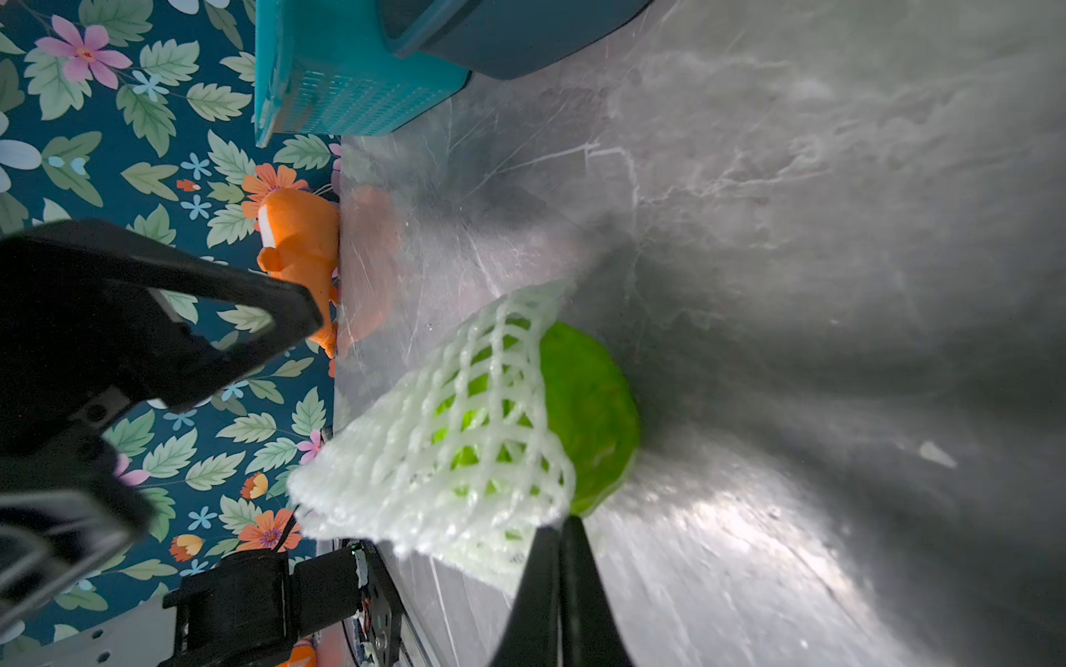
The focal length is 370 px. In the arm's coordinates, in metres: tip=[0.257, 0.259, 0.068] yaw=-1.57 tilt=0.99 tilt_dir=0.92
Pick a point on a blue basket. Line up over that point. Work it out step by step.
Blue basket: pixel (335, 84)
Spot straight below the gripper: (683, 486)
Offset right in the image ≈ -0.172 m
Offset up in the image ≈ 0.193 m
Image right, in the arm's axes = (cos(yaw), sin(yaw)) = (cos(-1.57), sin(-1.57)) = (0.001, -1.000)
Image up, in the arm's axes = (-sin(yaw), cos(yaw)) = (1.000, 0.001)
Move = offset right · image right + offset up · image up = -0.172 · (0.001, -1.000) + 0.193 · (1.000, 0.001) = (0.193, 0.172) m
New position = tip + move = (0.257, 0.259) + (0.193, 0.172) = (0.450, 0.431) m
Length of the move = √(0.193² + 0.172²) = 0.259 m
Lined up already (within 0.02 m)? 0.259 ≥ 0.02, so no
